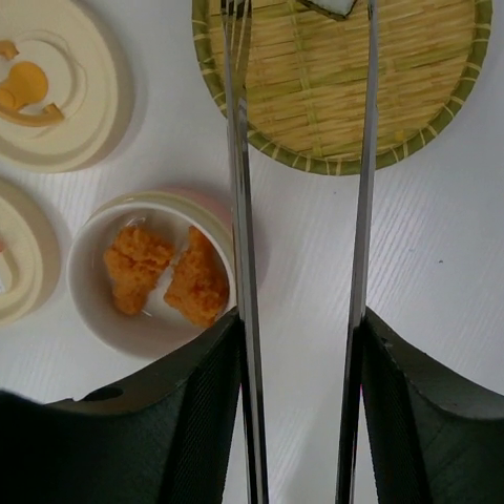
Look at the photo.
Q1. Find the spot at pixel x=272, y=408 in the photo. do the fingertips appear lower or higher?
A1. Higher

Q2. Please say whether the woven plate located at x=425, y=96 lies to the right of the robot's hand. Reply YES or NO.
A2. YES

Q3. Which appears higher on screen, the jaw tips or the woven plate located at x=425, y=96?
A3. The woven plate located at x=425, y=96

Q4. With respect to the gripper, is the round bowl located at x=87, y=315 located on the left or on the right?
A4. Left

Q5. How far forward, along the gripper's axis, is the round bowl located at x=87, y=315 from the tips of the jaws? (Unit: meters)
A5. About 0.061 m

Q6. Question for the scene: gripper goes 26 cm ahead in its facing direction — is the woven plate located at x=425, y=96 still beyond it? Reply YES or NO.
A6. NO

